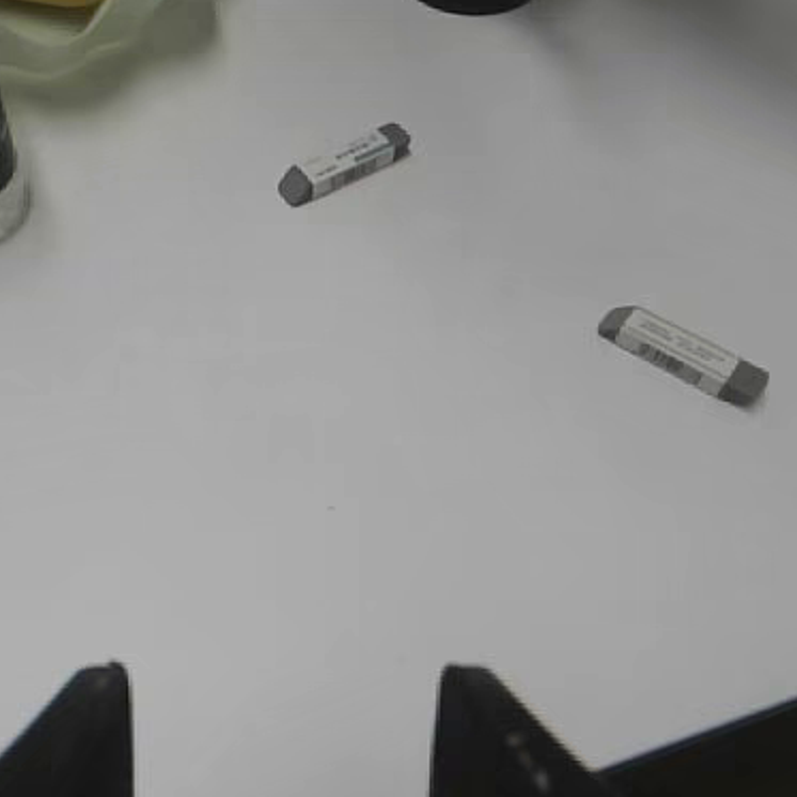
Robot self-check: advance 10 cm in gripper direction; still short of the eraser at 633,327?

Yes.

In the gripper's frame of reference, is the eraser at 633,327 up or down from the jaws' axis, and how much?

Down by 2.9 cm.

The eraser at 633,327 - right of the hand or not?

Yes.

